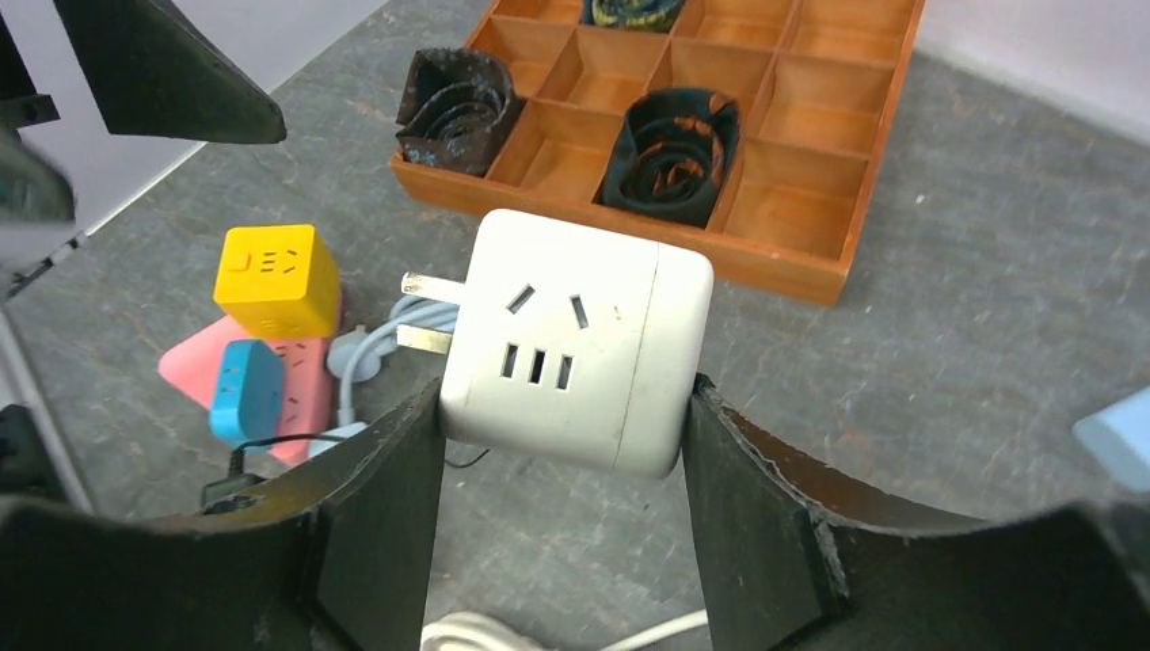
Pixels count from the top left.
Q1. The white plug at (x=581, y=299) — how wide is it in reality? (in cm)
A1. The span of the white plug at (x=581, y=299) from edge to edge is 5.6 centimetres.

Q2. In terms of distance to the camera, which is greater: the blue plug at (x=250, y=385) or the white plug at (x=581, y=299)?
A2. Of the blue plug at (x=250, y=385) and the white plug at (x=581, y=299), the camera is farther from the blue plug.

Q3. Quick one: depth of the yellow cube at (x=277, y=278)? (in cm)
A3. The estimated depth of the yellow cube at (x=277, y=278) from the camera is 38.0 centimetres.

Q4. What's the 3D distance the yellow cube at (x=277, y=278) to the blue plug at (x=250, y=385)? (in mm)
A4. Taking depth into account, the yellow cube at (x=277, y=278) and the blue plug at (x=250, y=385) are 71 millimetres apart.

